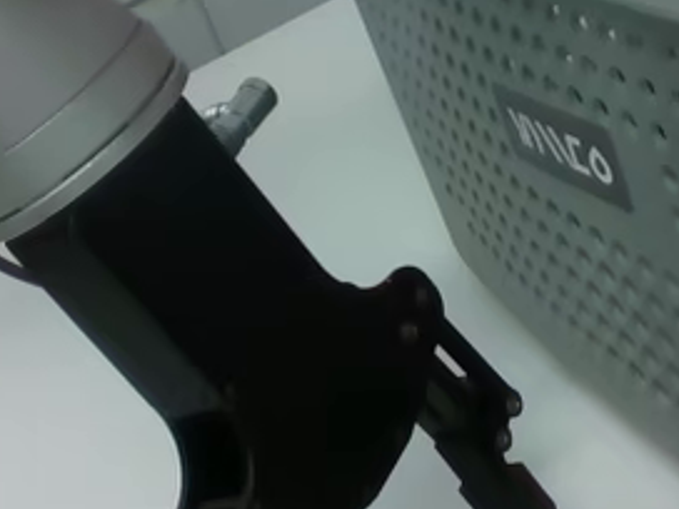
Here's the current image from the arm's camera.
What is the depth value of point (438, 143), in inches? It's 17.5 inches away.
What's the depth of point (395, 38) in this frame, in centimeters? The depth is 42.6 centimeters.
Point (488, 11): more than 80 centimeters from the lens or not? No
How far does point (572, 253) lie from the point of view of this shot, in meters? About 0.374 meters from the camera.
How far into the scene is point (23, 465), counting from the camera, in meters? Depth: 0.509 meters.
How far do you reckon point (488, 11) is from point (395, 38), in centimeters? Just about 8.7 centimeters.
